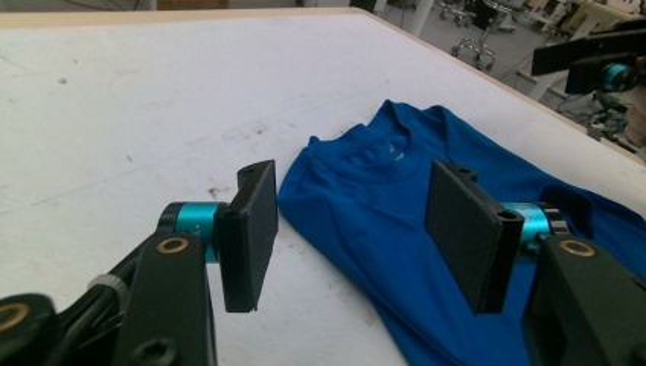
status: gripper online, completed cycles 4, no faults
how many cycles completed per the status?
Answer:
4 cycles
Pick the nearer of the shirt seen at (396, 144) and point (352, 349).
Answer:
point (352, 349)
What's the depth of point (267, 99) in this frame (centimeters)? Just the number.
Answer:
31.0
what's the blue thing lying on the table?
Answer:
It's a blue shirt.
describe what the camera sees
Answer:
A blue shirt lies on a scuffed white table between two black gripper fingers, with another piece of equipment at the upper right and a cluttered room behind.
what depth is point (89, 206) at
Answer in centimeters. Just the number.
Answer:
17.4
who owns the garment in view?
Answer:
I can't tell who owns it from the photo.
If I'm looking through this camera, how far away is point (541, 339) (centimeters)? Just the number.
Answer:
7.0
